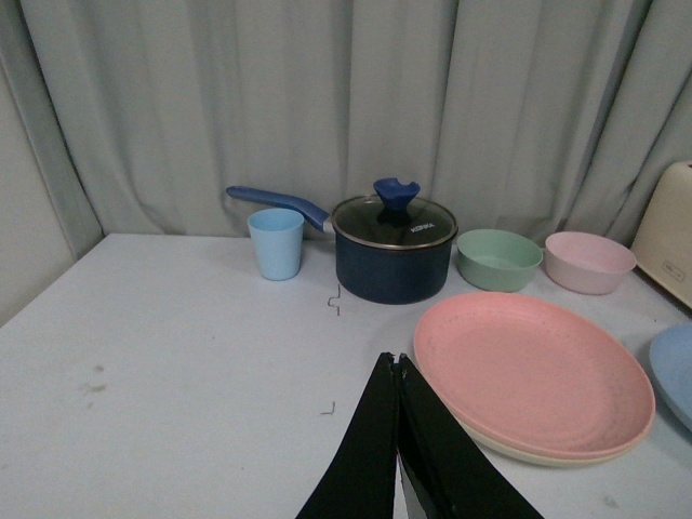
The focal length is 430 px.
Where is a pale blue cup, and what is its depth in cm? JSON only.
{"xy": [277, 226], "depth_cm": 61.8}
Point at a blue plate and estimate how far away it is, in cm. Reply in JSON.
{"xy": [671, 346], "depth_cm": 47.7}
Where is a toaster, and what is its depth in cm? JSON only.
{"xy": [662, 245], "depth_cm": 59.8}
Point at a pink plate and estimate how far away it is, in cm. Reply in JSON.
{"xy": [536, 381], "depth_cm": 44.0}
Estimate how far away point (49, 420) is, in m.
0.40
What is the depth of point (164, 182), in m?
0.65
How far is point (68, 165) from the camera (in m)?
0.62
